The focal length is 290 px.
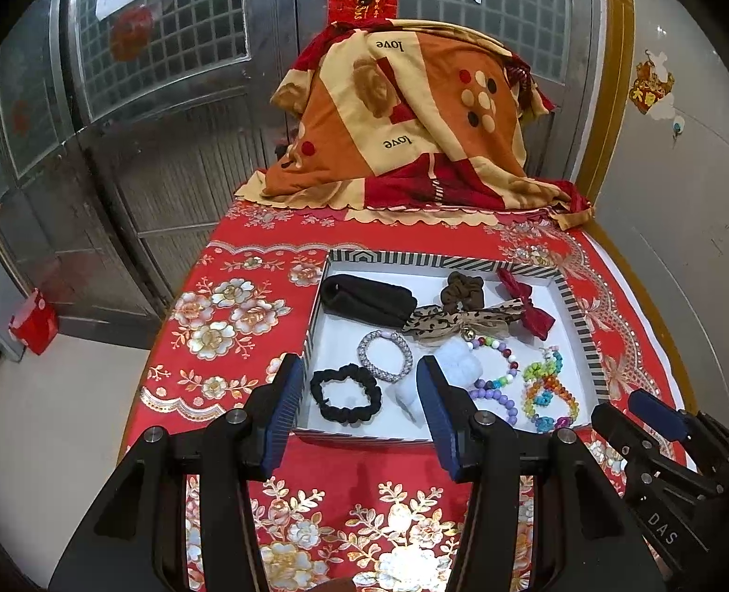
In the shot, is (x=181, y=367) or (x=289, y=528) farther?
(x=181, y=367)

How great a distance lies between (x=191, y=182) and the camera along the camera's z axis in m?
0.754

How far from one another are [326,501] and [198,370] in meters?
0.200

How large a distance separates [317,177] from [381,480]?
1.654 ft

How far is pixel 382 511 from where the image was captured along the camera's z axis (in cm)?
19.9

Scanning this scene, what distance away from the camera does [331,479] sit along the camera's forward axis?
0.219 m

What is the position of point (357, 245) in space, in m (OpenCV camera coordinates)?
(-0.010, -0.077, 0.434)

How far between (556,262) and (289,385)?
19.35 inches

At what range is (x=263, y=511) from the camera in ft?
0.634

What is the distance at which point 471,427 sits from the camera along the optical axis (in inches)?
2.99

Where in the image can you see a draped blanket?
(409, 128)

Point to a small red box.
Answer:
(34, 322)

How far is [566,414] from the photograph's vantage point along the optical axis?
246mm

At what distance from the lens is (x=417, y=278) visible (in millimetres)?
381

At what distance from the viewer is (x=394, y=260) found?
372mm

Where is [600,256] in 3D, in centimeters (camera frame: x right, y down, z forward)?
(47.6, -7.8, 43.7)

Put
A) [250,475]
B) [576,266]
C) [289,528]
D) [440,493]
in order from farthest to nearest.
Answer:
[576,266], [440,493], [289,528], [250,475]

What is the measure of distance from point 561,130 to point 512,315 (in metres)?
0.731
